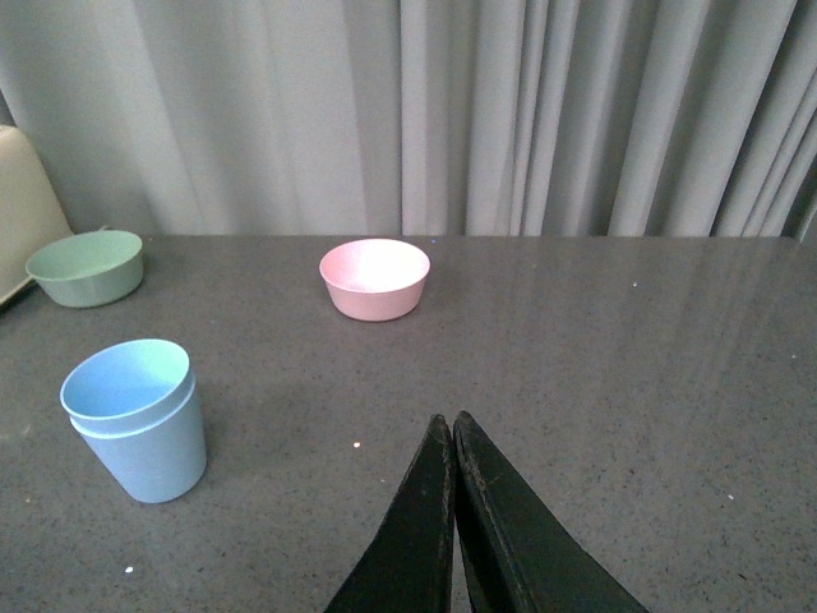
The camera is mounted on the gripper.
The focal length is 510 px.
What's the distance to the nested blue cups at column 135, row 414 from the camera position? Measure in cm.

30.1 cm

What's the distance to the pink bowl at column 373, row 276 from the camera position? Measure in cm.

61.2 cm

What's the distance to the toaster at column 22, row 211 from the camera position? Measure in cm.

60.3 cm

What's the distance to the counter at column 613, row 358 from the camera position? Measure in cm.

49.3 cm

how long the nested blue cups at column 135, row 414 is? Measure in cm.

11.3 cm

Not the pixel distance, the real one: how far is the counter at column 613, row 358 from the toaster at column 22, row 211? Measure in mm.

691 mm

